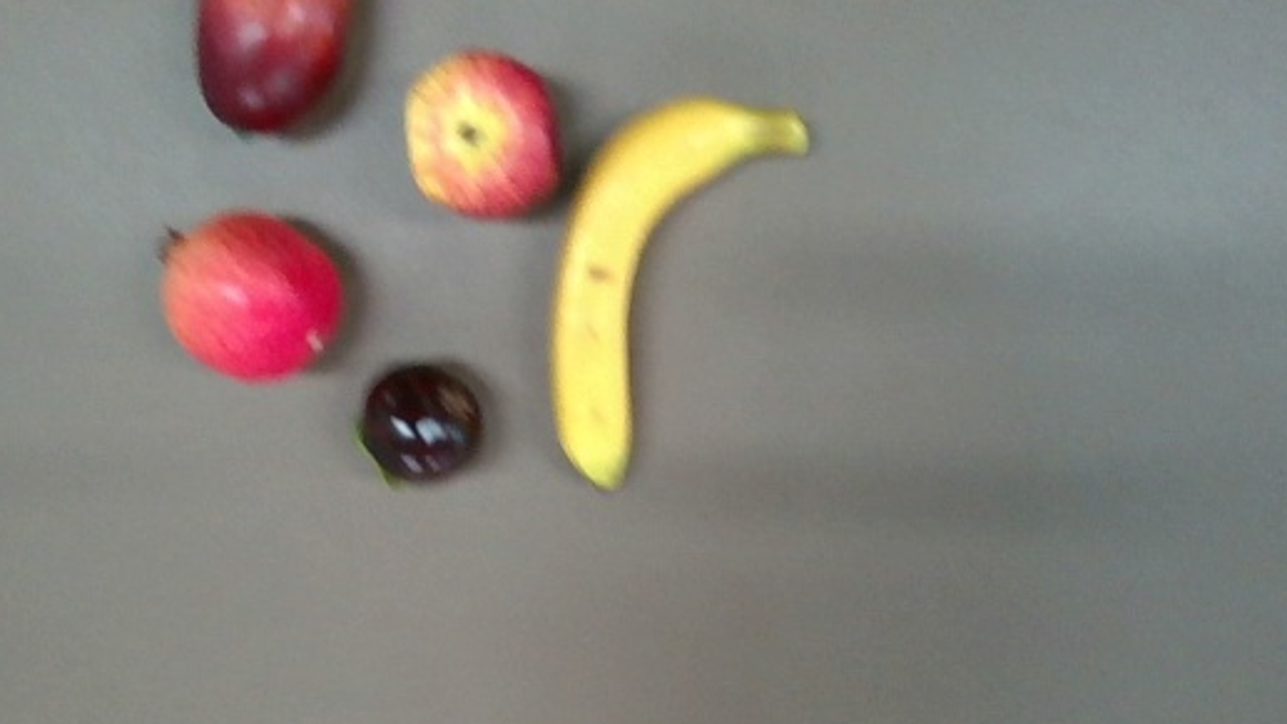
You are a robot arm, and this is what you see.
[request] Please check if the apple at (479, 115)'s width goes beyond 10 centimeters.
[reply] Nope
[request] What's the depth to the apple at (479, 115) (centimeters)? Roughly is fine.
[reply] About 40 centimeters from the camera.
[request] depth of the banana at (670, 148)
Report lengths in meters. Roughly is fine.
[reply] About 0.42 meters.
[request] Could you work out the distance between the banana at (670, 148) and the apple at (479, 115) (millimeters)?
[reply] Estimated: 86 millimeters.
